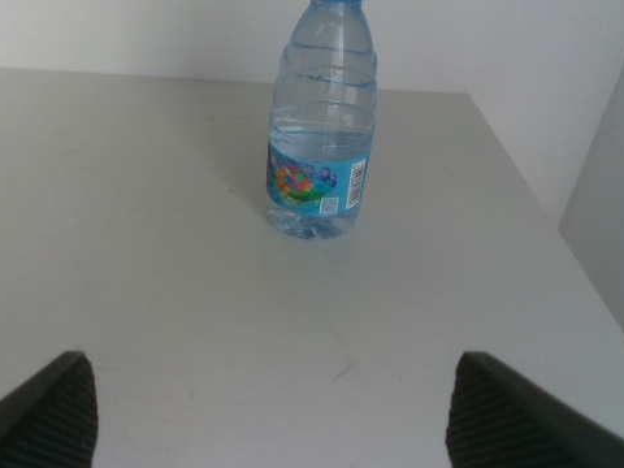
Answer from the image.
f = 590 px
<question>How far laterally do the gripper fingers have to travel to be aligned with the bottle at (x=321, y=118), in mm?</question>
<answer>37 mm to the right</answer>
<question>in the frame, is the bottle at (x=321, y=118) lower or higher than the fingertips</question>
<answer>higher</answer>
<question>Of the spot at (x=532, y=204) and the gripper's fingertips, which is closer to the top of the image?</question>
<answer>the spot at (x=532, y=204)</answer>
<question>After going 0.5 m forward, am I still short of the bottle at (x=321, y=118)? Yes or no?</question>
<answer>no</answer>
